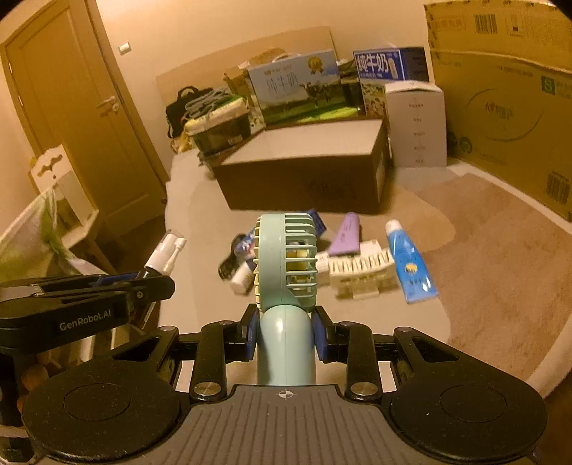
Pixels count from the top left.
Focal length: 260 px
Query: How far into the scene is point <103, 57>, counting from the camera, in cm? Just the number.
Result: 113
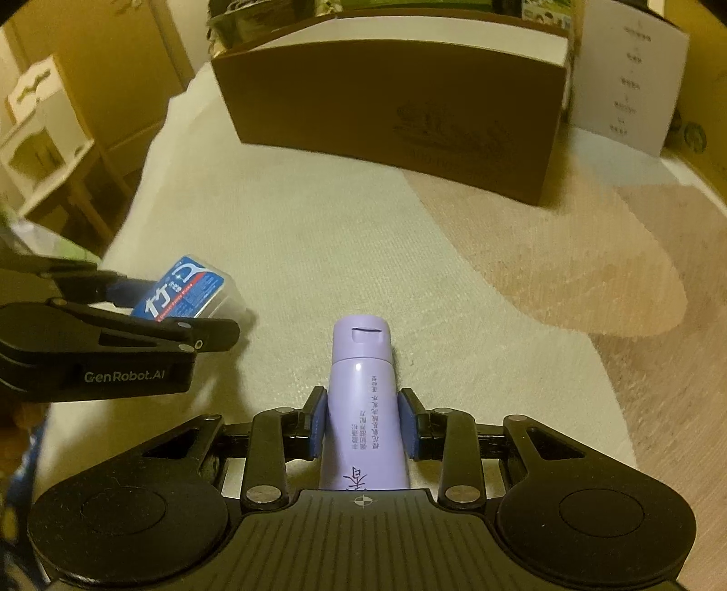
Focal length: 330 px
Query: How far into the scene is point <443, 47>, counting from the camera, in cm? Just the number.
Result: 16
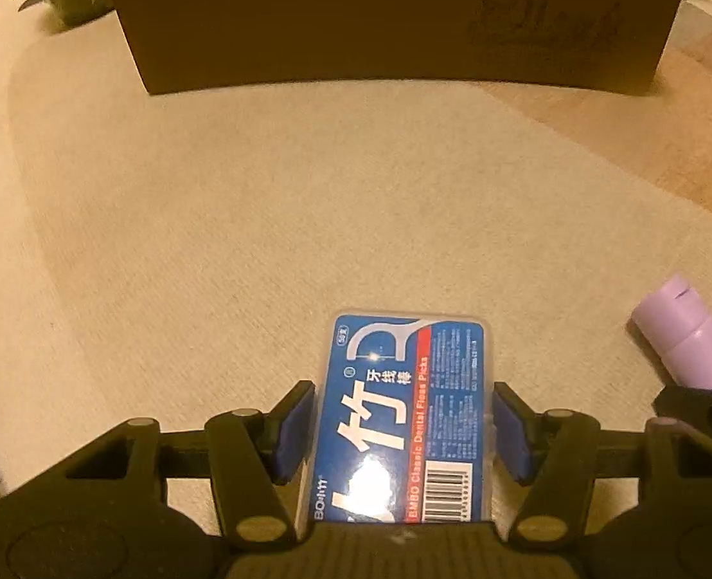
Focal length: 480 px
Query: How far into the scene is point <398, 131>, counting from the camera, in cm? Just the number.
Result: 24
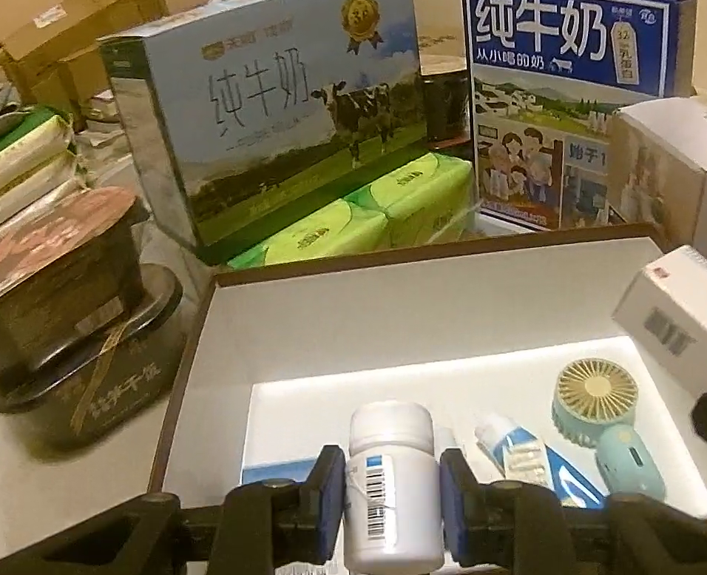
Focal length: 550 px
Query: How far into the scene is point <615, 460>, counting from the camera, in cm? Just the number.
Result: 32
